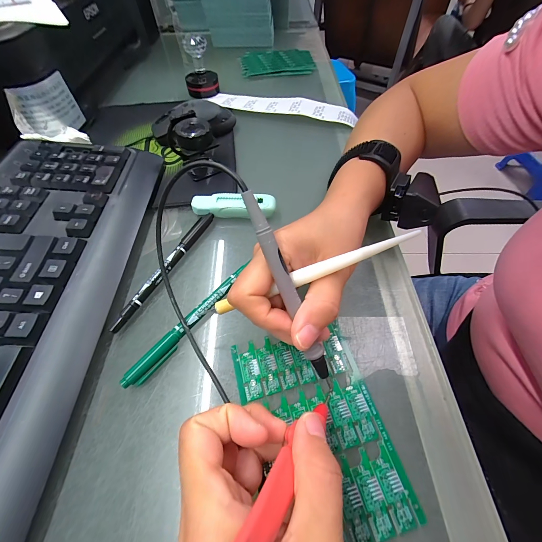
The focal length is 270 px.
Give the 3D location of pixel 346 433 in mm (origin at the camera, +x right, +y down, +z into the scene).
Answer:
(49, 106, 173)

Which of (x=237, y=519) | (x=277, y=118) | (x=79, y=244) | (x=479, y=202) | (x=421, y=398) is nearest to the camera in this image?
(x=237, y=519)

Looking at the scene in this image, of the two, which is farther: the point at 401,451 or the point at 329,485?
the point at 401,451

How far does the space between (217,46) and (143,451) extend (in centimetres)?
71.1

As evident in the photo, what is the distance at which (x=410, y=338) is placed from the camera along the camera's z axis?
21.5 cm

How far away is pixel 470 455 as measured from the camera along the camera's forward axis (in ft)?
0.57

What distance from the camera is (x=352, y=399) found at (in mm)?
184

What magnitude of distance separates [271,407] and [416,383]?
10.8 cm

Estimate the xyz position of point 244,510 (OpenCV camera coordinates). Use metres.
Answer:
(-0.010, 0.093, 0.104)

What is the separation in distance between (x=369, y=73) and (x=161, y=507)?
2.28m

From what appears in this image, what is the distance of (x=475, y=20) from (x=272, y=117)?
187.4 cm

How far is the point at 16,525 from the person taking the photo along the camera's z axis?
0.482 feet

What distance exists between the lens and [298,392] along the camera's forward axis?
188 mm

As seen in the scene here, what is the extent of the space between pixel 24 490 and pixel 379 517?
0.671 feet

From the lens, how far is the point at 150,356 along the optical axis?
0.20 m

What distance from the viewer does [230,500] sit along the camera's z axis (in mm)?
105

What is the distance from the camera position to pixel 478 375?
31.3 centimetres

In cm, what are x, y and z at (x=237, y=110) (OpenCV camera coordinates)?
(-5.2, -24.7, 41.0)

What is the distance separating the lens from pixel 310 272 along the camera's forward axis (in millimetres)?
167

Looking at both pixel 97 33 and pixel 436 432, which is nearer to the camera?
pixel 436 432

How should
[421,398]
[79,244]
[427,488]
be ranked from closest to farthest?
[427,488] < [421,398] < [79,244]

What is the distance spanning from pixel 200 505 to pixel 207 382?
3.66 inches

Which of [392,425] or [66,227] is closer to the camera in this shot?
[392,425]
